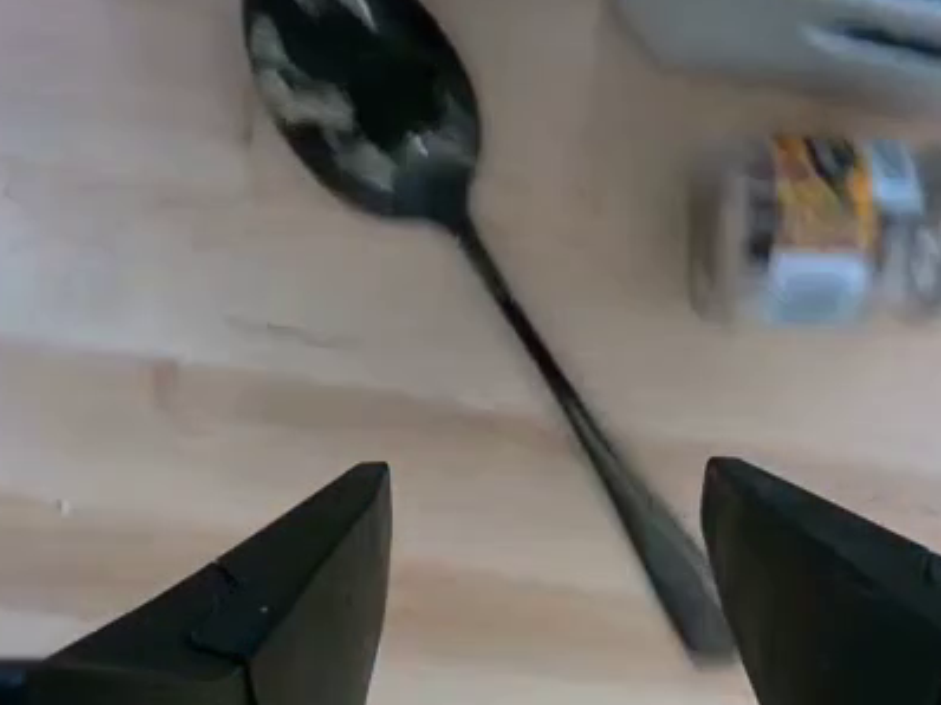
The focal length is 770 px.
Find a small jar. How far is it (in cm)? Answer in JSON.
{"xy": [838, 223], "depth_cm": 15.0}
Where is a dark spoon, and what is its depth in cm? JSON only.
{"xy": [365, 93], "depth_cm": 16.9}
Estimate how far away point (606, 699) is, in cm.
21.0
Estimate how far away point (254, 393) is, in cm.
20.3
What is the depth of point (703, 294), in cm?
18.8
